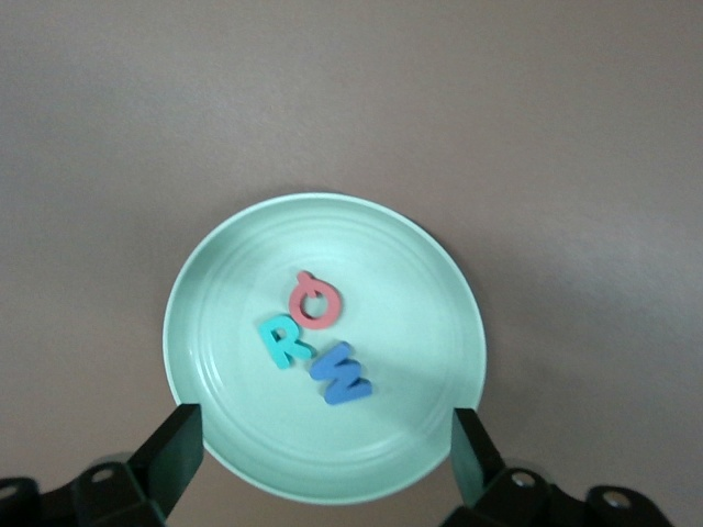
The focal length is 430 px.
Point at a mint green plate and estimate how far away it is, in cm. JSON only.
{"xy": [409, 321], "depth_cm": 27.2}
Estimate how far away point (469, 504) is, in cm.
11.9
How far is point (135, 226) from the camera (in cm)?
28.4
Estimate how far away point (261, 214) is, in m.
0.256
